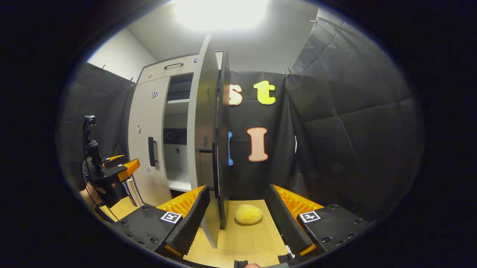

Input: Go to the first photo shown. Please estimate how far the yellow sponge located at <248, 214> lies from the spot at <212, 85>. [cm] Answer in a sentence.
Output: It comes to 75.1cm.
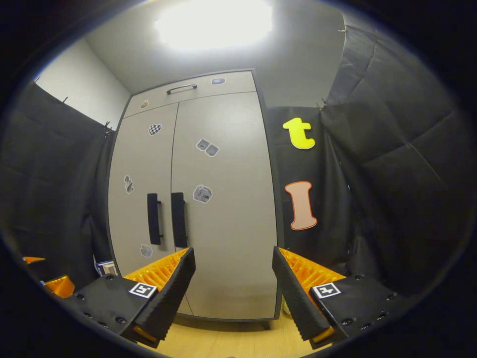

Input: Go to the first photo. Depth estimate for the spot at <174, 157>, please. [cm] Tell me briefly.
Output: Somewhere near 69.7cm.
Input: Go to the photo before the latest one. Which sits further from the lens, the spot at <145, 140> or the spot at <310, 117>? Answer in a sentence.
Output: It's the spot at <310, 117>.
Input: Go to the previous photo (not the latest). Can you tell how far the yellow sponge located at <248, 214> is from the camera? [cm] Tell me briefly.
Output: Around 56.2cm.
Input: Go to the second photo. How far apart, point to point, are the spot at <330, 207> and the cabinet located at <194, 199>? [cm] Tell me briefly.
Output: Estimated: 85.0cm.
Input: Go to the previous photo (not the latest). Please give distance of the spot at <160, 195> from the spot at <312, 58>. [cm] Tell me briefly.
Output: Approximately 111.6cm.
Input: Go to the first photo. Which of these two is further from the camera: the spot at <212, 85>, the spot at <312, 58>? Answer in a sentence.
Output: It's the spot at <312, 58>.
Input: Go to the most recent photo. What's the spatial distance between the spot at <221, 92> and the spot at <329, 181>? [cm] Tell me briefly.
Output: ~83.3cm
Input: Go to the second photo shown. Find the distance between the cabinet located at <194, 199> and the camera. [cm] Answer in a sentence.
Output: It's roughly 36.2cm from the lens.
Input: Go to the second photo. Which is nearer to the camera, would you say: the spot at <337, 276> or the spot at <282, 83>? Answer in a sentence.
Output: The spot at <337, 276> is closer.
